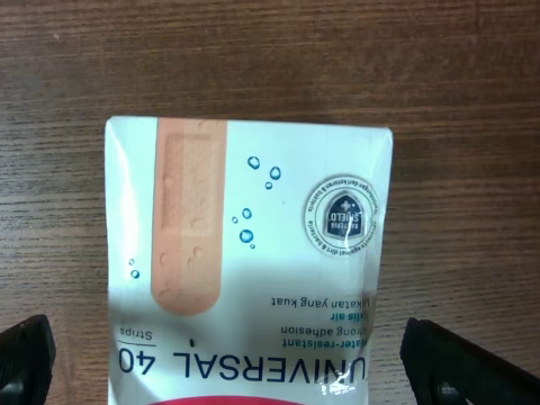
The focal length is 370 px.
Report the depth value at point (317, 335). Tell me briefly. Answer: Looks like 103 mm.
What's the depth of point (408, 26) in this frame? Tell me briefly. Answer: 145 mm from the camera.
Which lies at a shorter distance from the camera: point (97, 245) or point (127, 168)? Answer in a sentence. Answer: Point (127, 168) is in front.
Is point (293, 294) nearer the camera than point (3, 368) is? Answer: No.
What's the spatial distance between point (317, 335) and point (97, 245)? Tell me briefly. Answer: Close to 89 mm.
